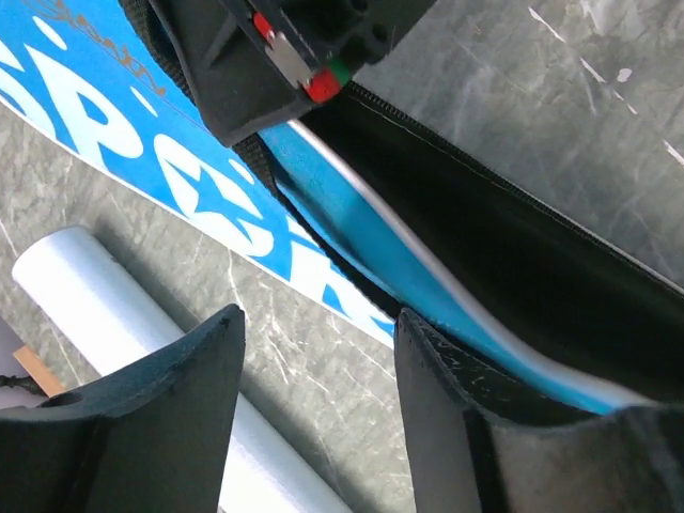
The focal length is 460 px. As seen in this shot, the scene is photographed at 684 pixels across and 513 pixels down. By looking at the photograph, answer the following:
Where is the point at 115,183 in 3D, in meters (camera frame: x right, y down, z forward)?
(-0.184, -0.060, 0.372)

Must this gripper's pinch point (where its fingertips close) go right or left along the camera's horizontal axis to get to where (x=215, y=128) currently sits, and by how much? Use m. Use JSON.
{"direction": "left", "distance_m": 0.036}

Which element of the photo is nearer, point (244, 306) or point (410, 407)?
point (410, 407)

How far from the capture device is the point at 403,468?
34.7cm

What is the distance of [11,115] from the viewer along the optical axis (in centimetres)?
39.3

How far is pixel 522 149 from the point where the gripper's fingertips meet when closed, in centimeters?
18.1

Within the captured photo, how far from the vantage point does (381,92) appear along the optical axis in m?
0.286

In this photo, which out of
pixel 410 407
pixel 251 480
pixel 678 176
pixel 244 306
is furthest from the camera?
pixel 244 306

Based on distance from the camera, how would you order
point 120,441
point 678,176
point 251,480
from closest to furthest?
point 120,441
point 678,176
point 251,480

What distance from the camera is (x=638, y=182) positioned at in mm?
252

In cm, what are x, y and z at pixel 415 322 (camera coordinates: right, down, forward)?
(1.9, 1.7, 12.3)

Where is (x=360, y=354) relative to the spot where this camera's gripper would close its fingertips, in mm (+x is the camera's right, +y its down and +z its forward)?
(21, 53, 185)

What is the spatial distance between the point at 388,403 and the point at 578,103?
0.230m

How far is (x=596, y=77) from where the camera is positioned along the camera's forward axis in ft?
0.808

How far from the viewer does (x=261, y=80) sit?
0.126m

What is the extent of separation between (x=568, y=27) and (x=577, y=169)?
0.076 m

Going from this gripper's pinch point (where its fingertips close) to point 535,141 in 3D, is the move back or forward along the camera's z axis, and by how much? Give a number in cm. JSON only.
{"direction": "forward", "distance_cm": 11.5}

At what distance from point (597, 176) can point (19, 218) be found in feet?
1.541

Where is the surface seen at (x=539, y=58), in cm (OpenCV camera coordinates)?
(10.8, -10.9, 25.3)

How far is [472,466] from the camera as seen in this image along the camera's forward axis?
0.062 metres

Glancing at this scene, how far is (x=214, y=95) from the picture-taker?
14.4cm

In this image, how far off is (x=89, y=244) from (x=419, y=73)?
0.278 meters

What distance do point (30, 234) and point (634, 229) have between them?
48.0 centimetres

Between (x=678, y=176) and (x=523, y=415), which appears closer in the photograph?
(x=523, y=415)

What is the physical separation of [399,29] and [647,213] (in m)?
0.228

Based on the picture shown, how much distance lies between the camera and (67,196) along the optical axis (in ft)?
1.290

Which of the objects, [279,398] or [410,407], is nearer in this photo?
[410,407]
